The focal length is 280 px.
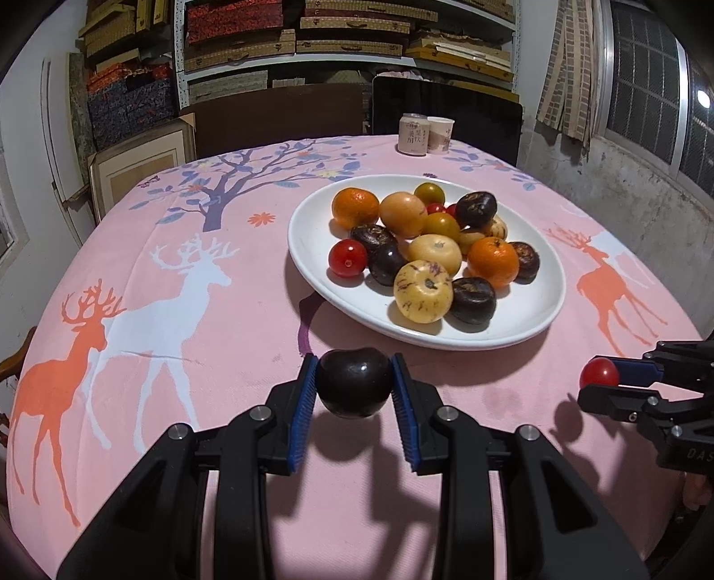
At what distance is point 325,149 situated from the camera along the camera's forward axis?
534 mm

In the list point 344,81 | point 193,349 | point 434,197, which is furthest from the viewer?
point 344,81

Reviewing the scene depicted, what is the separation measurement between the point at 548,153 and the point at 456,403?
5.974ft

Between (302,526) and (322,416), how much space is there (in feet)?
0.22

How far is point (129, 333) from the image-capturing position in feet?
0.56

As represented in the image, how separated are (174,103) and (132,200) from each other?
1057mm

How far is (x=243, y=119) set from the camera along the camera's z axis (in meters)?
1.05

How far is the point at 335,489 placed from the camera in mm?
113

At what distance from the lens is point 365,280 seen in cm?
22.0

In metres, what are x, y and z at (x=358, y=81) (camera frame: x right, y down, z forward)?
(0.014, -1.098, 1.147)

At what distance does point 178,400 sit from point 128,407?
0.04m

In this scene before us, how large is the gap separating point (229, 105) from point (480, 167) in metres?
1.16

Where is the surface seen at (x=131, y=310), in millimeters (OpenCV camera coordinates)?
(-203, 18, 187)

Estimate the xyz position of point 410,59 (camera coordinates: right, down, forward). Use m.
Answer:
(0.291, -1.222, 1.063)

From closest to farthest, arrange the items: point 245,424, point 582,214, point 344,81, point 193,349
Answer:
point 245,424, point 193,349, point 582,214, point 344,81

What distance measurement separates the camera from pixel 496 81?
1171 mm

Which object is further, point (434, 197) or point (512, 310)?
point (434, 197)

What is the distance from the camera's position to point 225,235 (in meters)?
0.28

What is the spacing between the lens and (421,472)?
6.5 cm

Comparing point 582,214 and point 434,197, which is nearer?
point 434,197

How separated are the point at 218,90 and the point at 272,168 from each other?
1.03 m

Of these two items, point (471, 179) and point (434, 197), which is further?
point (471, 179)

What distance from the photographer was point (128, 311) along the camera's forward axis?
0.19 m
